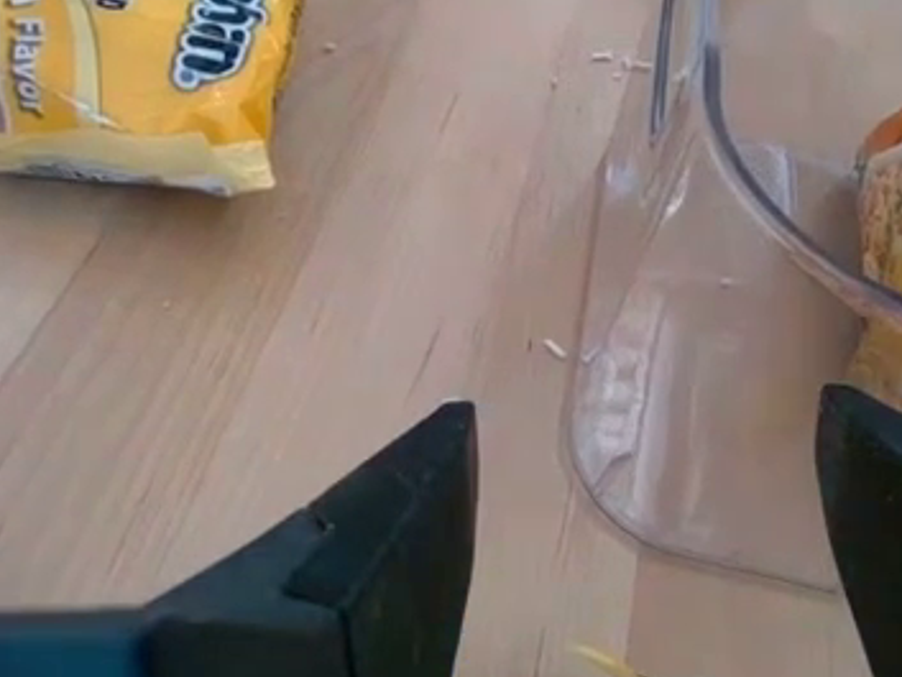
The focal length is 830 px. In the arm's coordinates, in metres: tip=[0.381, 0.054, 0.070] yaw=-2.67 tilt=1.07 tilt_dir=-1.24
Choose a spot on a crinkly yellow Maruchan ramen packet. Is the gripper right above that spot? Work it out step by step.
Crinkly yellow Maruchan ramen packet: at (44, 29)
Going straight down, the gripper lands at: (509, 634)
Error right in the image ≈ -0.117 m
Error up in the image ≈ 0.106 m
Image right, in the arm's axes = (cos(yaw), sin(yaw)) = (cos(-2.67), sin(-2.67)) = (-0.891, -0.454)
Image up, in the arm's axes = (-sin(yaw), cos(yaw)) = (0.454, -0.891)
Move = error right × image right + error up × image up = -0.117 × (-0.891, -0.454) + 0.106 × (0.454, -0.891) = (0.152, -0.041) m
New position = tip + move = (0.381, 0.054) + (0.152, -0.041) = (0.533, 0.013) m
Length of the move = √(0.152² + (-0.041)²) = 0.157 m
Lined up (within 0.02 m)? 0.157 ≥ 0.02, so no
